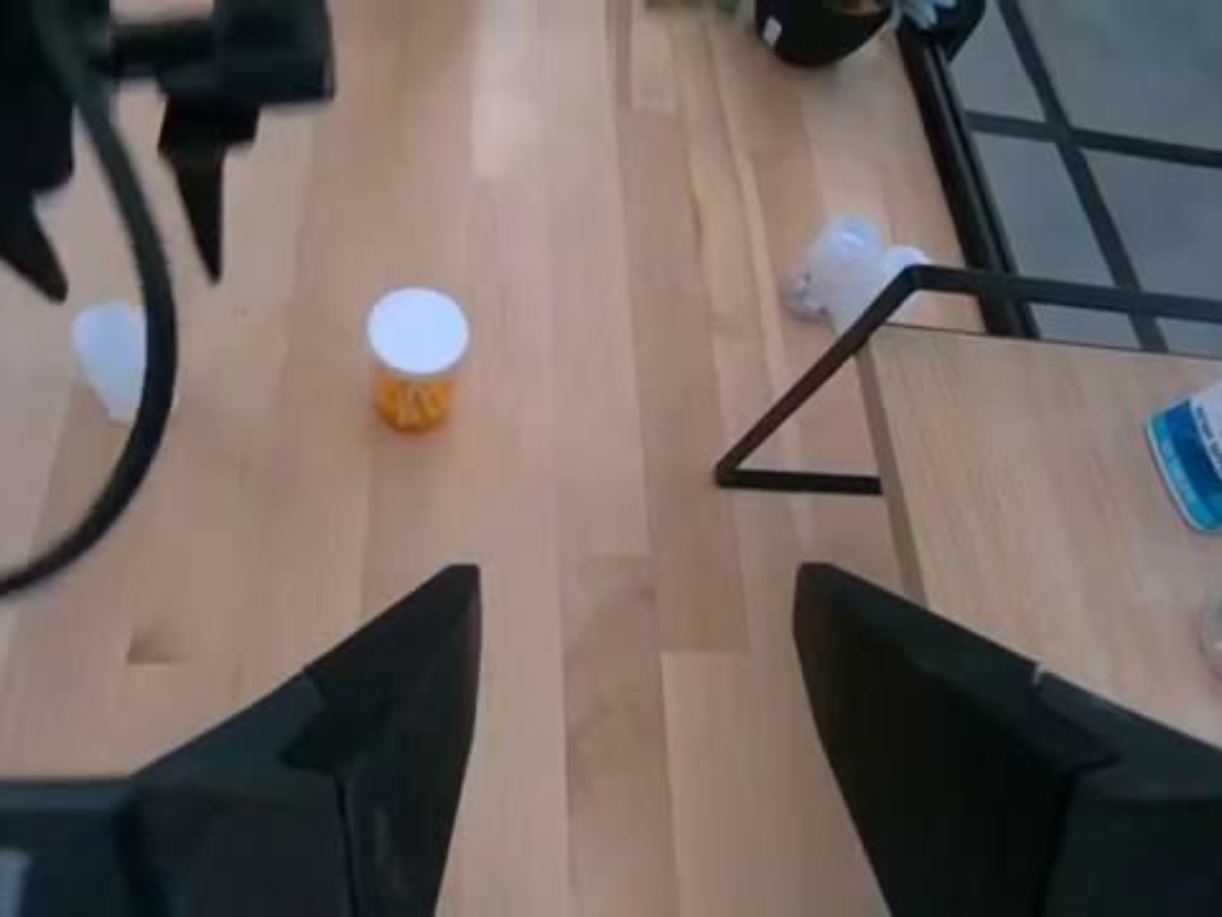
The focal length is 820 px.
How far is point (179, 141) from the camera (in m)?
0.259
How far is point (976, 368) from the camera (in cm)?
31.6
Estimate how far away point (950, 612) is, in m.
0.269
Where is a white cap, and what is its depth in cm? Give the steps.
Position in the image: (418, 334)
Endpoints: (369, 317), (463, 348)
Size in the image = sqrt((463 - 369)**2 + (348 - 317)**2) = 99 px
Physical size ~ 4.4 cm
Distance = focal length * physical size / size in the image = 820 * 4.4 / 99 = 36.4 cm
